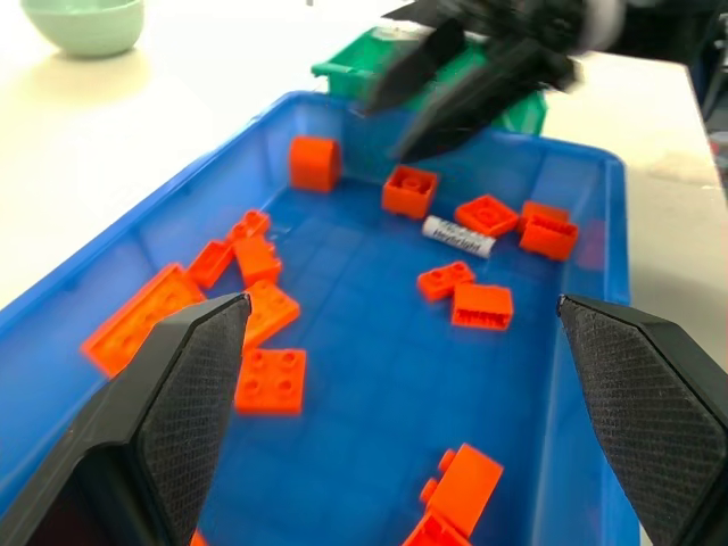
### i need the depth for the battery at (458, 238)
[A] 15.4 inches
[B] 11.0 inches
B

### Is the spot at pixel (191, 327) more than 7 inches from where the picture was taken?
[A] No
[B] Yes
A

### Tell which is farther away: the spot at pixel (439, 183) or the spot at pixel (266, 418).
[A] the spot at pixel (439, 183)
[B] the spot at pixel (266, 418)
A

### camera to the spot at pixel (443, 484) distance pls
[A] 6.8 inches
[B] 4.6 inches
A

